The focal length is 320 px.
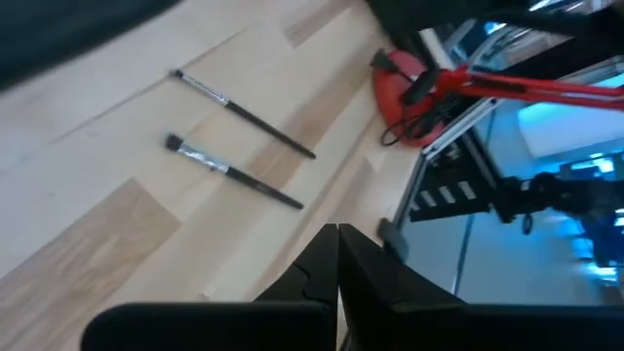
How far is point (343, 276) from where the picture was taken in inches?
3.50

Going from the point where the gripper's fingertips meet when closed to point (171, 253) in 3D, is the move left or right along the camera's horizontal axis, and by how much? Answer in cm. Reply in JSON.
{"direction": "left", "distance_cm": 10.8}

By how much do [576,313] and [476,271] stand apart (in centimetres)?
272.9

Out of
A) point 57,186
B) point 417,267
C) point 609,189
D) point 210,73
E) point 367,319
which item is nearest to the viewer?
point 367,319

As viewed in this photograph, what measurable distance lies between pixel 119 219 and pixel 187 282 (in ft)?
0.202

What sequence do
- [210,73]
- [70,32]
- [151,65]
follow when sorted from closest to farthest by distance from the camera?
[70,32] → [151,65] → [210,73]

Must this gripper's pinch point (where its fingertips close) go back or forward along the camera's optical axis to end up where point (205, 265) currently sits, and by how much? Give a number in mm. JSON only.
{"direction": "forward", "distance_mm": 120}

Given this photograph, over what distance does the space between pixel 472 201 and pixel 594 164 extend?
4.272 metres

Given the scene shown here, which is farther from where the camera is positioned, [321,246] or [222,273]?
[222,273]

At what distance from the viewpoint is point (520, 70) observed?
0.452 m

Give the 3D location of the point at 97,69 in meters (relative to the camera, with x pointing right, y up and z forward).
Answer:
(-0.148, 0.075, 0.215)

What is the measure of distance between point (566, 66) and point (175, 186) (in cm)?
51.0

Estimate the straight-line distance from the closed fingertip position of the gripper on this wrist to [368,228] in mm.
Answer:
259

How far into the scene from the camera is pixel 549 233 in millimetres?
3926

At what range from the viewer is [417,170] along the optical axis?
0.470 metres

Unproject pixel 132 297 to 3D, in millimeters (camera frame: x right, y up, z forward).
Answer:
(-113, -74, 195)

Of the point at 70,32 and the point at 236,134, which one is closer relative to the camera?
the point at 70,32

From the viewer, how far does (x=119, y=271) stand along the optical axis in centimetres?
19.5

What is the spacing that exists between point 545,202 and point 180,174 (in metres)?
0.625

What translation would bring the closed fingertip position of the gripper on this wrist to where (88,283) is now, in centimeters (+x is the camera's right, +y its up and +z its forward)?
(-14.2, -4.2, 7.3)

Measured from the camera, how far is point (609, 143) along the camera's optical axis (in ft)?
11.692

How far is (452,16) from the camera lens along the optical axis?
7.16 inches

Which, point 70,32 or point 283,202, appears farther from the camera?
point 283,202

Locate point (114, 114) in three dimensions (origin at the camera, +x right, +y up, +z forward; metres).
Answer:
(-0.136, 0.044, 0.215)

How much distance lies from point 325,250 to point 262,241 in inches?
7.57

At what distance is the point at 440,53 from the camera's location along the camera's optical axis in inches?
23.97

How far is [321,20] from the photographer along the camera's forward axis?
0.401 meters
